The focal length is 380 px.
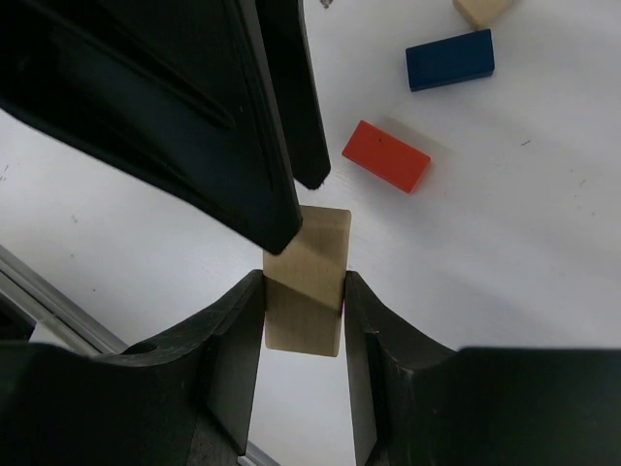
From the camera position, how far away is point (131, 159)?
93 mm

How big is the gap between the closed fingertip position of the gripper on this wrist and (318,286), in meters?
0.015

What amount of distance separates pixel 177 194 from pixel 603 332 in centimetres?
30.0

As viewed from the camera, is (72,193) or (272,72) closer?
(272,72)

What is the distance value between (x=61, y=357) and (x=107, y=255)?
0.413 metres

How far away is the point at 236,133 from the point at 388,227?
0.227 m

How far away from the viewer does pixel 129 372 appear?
0.044 m

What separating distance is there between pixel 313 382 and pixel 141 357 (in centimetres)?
29.2

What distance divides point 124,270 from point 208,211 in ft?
1.111

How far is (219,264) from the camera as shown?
35.6 centimetres

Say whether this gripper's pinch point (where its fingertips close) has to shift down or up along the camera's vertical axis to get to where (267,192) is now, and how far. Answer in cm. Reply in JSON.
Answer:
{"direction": "up", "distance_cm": 2.9}

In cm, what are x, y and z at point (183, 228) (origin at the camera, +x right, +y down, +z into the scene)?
(-13.0, -0.1, 36.7)

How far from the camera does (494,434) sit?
29mm

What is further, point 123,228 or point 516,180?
point 123,228

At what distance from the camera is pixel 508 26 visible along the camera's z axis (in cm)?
27.4

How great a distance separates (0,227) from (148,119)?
1.599 feet

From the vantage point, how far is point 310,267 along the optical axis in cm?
13.3

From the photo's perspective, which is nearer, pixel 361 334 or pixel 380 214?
pixel 361 334

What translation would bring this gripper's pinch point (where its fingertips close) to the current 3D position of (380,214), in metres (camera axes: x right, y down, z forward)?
(0.056, -0.032, 0.159)

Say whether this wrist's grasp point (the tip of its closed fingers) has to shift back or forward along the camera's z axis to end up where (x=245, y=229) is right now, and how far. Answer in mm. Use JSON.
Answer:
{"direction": "back", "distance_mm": 44}

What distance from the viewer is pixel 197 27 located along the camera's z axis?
83 millimetres

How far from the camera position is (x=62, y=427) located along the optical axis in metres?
0.036

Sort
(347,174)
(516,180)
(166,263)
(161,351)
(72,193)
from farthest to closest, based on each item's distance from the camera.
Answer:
(72,193), (166,263), (347,174), (516,180), (161,351)

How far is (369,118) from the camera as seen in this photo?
1.009 ft

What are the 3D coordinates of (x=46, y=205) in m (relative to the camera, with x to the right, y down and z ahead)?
(-0.306, -0.028, 0.422)

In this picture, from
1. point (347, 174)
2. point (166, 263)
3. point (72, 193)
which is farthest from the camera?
point (72, 193)

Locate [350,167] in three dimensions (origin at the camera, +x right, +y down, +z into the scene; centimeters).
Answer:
(2.6, -5.2, 31.4)
